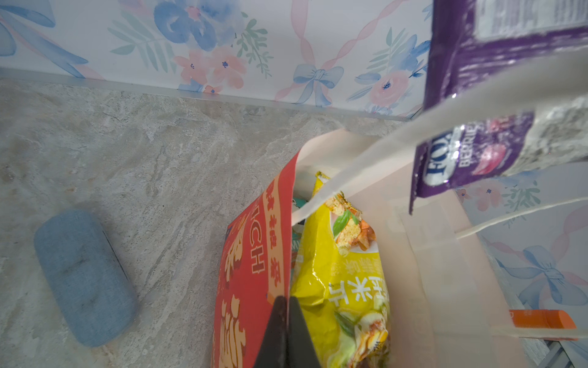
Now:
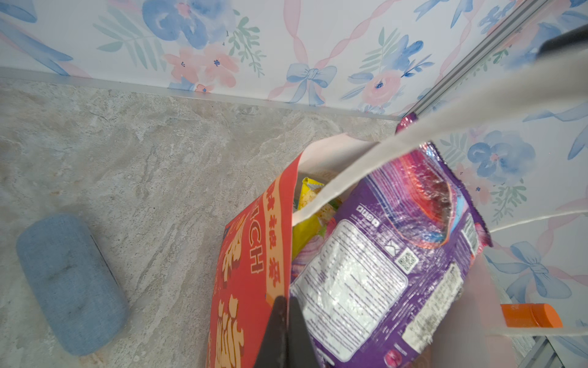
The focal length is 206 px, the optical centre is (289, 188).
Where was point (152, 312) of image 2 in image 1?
[161, 308]
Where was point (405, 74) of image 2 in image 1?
[413, 74]
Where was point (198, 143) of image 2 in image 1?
[206, 142]
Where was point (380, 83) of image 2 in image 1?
[388, 83]
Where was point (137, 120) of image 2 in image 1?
[148, 121]
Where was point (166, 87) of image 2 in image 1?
[176, 88]
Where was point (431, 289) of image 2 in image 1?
moved
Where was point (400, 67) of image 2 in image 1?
[408, 67]
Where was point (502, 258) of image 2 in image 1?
[514, 263]
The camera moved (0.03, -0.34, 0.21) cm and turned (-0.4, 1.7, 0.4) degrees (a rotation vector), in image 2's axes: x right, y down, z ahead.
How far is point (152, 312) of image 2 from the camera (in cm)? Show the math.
Same point in image 1: (161, 308)
Lens distortion: small, but non-square pixels can throw off triangulation
Estimated depth ≈ 27.2 cm
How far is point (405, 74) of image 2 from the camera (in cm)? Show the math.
Same point in image 1: (413, 74)
Lens distortion: small, but non-square pixels can throw off triangulation
Estimated depth ≈ 64.3 cm
